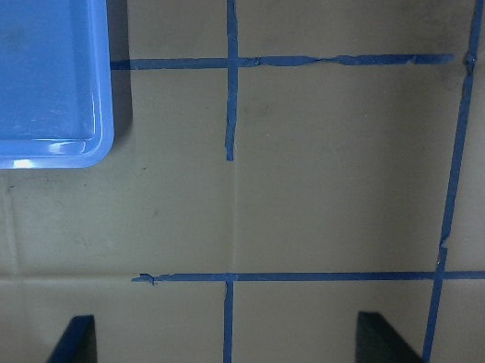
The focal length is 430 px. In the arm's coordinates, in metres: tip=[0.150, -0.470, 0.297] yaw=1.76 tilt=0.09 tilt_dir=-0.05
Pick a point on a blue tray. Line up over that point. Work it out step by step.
Blue tray: at (2, 58)
Going straight down, the gripper lands at: (209, 167)
Offset right in the picture ≈ -0.207 m
Offset up in the picture ≈ 0.119 m
Picture right, in the arm's axes = (cos(yaw), sin(yaw)) = (cos(1.76), sin(1.76)) = (-0.188, 0.982)
Picture up, in the arm's axes = (-sin(yaw), cos(yaw)) = (-0.982, -0.188)
Move = offset right × picture right + offset up × picture up = -0.207 × (-0.188, 0.982) + 0.119 × (-0.982, -0.188) = (-0.078, -0.226) m
New position = tip + move = (0.150, -0.470) + (-0.078, -0.226) = (0.072, -0.696) m
Length of the move = √((-0.078)² + (-0.226)²) = 0.239 m
Lined up before the move (within 0.02 m)? 0.239 ≥ 0.02, so no
